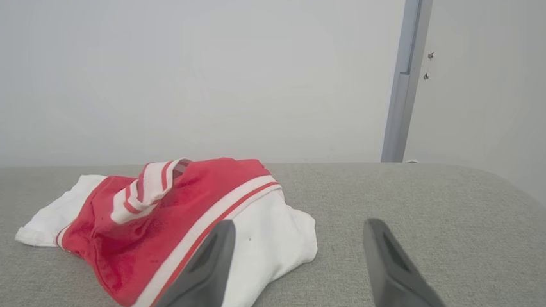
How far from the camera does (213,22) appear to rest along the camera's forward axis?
0.546 meters

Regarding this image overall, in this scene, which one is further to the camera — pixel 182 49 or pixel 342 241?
pixel 182 49

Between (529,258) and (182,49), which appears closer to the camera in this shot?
(529,258)

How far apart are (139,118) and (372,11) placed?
46.2 cm

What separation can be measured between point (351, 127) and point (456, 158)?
0.845 ft

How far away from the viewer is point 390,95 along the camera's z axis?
604 millimetres

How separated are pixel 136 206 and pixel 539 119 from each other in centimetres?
78.2

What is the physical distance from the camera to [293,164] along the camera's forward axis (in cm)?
44.4

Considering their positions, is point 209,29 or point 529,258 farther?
point 209,29

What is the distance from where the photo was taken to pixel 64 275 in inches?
10.15

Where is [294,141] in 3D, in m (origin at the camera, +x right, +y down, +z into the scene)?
(0.044, -0.024, 0.636)

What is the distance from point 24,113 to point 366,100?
643 mm

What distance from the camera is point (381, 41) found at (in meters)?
0.561

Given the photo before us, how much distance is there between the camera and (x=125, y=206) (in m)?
0.222

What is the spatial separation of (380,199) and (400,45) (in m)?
0.349

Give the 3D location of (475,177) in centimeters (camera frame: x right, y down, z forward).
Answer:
(27.3, 3.1, 40.6)

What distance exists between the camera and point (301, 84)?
1.937 ft

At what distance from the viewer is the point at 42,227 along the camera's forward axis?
0.299 m

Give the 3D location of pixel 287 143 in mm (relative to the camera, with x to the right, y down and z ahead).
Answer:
(29, -20, 637)

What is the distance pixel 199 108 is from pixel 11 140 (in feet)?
1.230

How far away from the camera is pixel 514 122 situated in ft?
2.075
